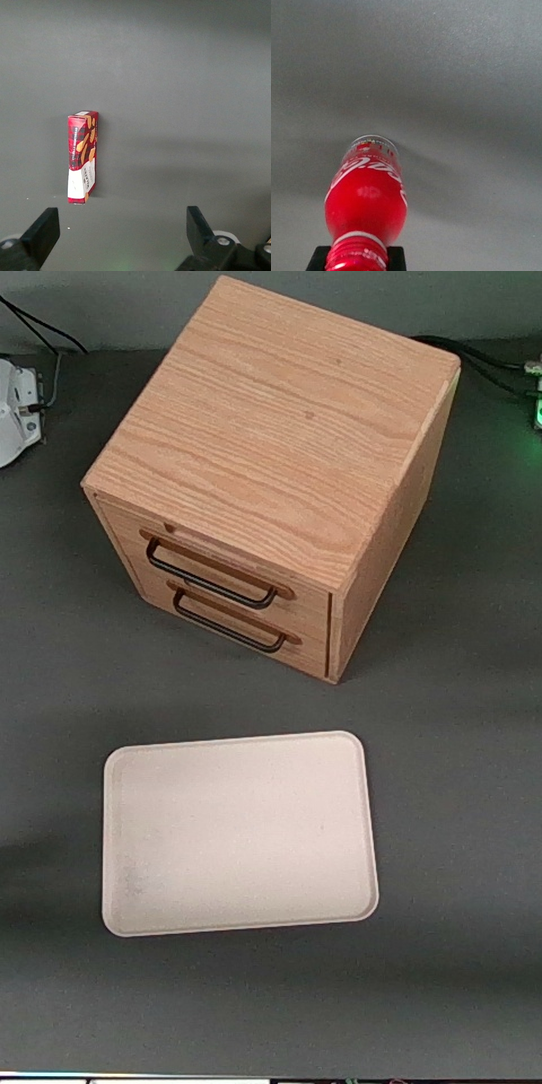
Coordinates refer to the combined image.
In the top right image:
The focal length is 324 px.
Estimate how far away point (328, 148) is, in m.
0.30
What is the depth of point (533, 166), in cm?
30.4
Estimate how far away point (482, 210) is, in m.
0.32
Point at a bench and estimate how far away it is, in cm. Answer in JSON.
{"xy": [480, 79], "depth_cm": 28.5}
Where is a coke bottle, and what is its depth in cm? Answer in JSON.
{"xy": [364, 197], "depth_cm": 16.7}
